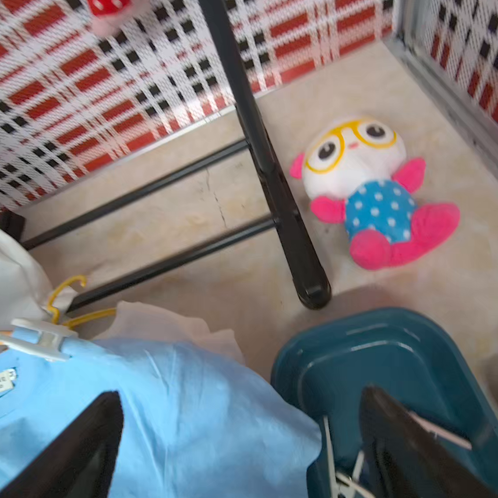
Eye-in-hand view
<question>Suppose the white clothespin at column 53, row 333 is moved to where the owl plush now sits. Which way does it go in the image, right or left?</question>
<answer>right</answer>
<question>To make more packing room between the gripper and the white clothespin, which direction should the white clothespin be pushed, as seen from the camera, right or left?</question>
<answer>left</answer>
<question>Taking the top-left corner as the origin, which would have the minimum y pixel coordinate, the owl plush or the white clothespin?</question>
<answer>the owl plush</answer>
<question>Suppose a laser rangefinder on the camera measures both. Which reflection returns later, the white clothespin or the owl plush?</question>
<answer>the owl plush</answer>
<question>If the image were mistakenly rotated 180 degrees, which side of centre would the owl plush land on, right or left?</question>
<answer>left</answer>
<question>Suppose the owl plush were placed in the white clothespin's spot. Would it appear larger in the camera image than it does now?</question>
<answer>yes</answer>
